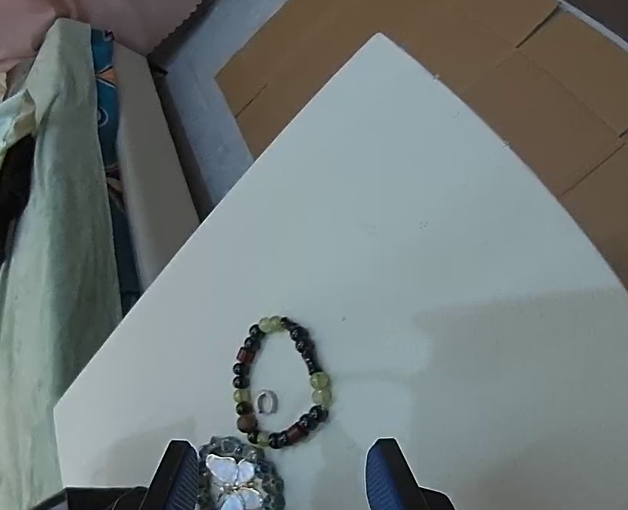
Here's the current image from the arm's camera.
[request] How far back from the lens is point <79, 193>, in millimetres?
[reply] 686 mm.
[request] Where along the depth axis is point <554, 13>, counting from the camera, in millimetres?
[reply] 640 mm.
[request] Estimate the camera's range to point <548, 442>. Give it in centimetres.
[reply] 13 cm.
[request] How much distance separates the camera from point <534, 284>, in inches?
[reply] 6 in.
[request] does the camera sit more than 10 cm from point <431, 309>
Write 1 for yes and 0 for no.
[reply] 1
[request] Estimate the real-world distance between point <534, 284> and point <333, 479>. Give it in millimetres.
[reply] 116 mm.
